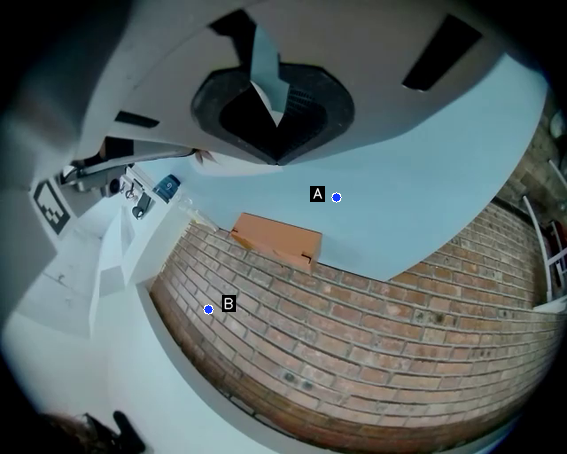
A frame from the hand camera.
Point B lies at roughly 524 millimeters from the camera.
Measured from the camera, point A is 192 millimeters away.
